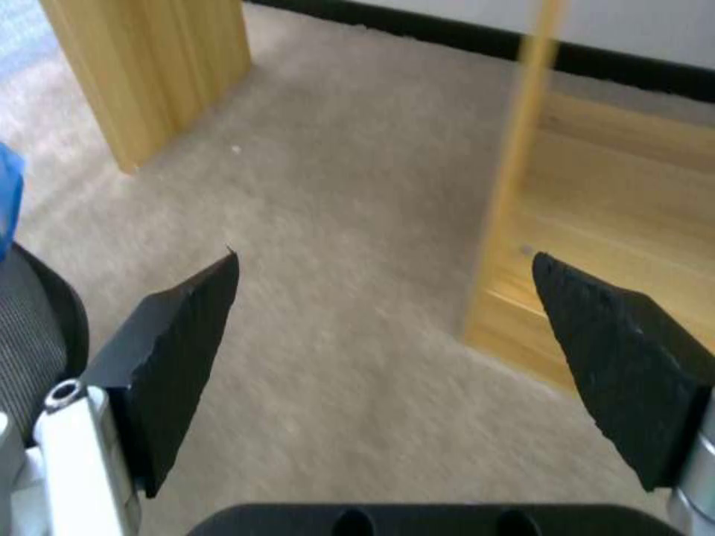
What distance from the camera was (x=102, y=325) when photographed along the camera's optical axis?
0.50 metres

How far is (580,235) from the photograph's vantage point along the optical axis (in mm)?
458

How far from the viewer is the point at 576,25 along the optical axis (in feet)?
2.59

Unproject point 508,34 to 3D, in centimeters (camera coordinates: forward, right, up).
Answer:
(85.3, 35.6, 41.2)

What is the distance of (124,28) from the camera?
24.39 inches

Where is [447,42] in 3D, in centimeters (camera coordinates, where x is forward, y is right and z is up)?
(92.6, 22.8, 43.1)

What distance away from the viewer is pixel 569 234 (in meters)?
0.46

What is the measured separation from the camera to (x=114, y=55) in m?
0.62

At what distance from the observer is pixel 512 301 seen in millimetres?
402

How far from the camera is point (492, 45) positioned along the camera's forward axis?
2.878 ft

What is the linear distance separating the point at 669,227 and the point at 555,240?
6.08 inches

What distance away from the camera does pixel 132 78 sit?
655mm

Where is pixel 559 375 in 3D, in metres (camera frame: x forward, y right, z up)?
(0.408, 0.229, -0.094)
